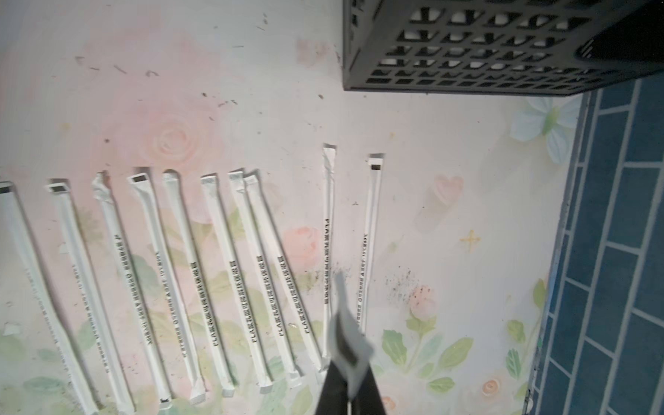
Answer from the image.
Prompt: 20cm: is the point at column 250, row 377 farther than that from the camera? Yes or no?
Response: yes

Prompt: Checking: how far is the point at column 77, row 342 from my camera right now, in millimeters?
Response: Roughly 264mm from the viewpoint.

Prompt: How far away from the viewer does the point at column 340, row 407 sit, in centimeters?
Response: The point at column 340, row 407 sits about 6.5cm away.

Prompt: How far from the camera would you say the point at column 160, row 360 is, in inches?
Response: Around 10.8in.

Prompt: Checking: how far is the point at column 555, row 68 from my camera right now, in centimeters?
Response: Roughly 19.7cm from the viewpoint.

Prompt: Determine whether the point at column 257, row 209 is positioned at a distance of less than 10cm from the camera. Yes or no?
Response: no

